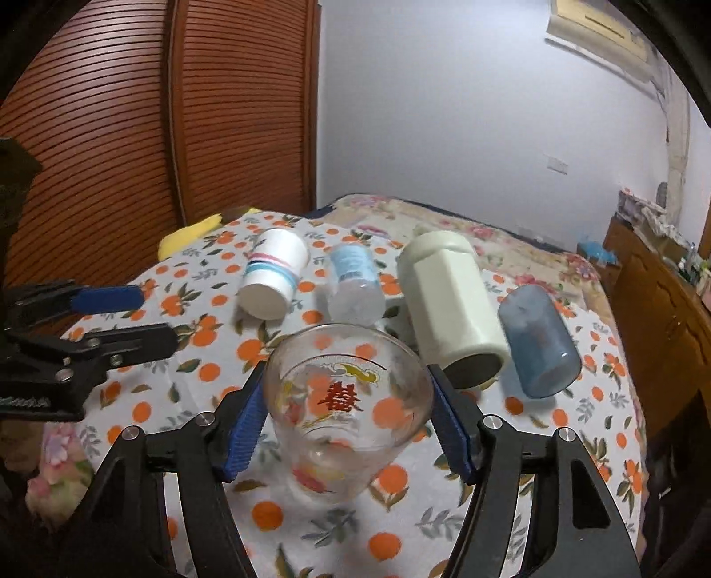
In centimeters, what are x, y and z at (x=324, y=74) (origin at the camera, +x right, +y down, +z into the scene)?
(-19.3, -183.9, 172.7)

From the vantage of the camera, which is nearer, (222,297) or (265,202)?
(222,297)

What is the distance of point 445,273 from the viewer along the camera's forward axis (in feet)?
0.722

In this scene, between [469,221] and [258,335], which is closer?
[258,335]

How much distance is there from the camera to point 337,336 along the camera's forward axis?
11.6 cm

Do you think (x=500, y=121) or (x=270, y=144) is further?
(x=500, y=121)

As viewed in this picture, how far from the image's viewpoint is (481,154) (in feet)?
5.378

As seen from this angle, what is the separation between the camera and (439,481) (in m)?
0.151

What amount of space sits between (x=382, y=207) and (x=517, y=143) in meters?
1.266

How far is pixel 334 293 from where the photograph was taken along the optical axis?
24.6 centimetres

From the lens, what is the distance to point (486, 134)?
153.2 cm

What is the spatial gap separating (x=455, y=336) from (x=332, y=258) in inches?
6.04

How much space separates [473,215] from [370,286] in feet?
6.709

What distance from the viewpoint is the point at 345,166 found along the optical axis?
2175 mm

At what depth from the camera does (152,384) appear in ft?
0.630

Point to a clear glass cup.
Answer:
(347, 400)

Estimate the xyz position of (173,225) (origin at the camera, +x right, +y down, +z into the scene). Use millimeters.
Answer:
(-563, -225, 735)

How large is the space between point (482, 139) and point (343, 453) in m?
2.137
